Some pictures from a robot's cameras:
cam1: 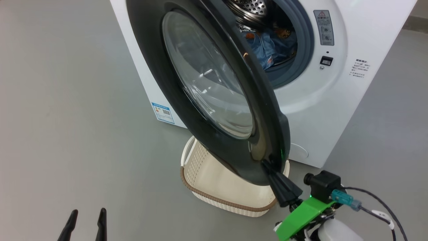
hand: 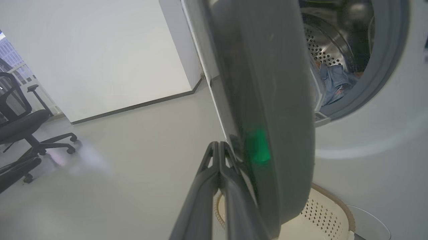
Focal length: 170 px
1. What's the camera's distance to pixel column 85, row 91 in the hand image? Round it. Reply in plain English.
It's 2.0 metres away.
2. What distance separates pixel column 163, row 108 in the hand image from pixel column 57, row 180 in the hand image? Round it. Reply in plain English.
Straight line: 1.1 metres.
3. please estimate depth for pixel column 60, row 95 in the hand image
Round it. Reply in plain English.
2.1 metres.
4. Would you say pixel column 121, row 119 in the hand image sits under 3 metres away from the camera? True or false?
true
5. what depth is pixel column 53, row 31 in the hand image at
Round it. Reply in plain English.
The depth is 1.6 metres.
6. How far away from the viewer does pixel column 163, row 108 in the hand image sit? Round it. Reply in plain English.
Maybe 1.8 metres.
